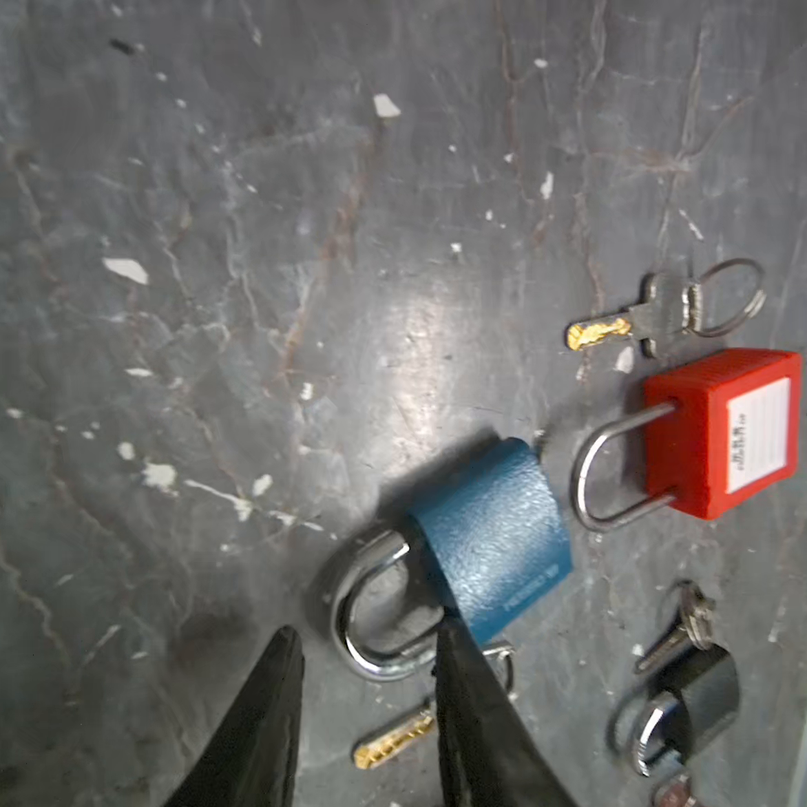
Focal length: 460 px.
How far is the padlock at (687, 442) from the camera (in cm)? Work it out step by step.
Actual size ~ 4.1 cm
Endpoints: (679, 368), (696, 515)
Apparent size = sqrt((696 - 679)**2 + (515 - 368)**2) = 148 px
Depth = focal length * actual size / apparent size = 460 * 4.1 / 148 = 12.7 cm
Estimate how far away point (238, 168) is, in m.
0.090
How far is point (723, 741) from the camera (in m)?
0.196
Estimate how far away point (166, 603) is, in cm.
9.6
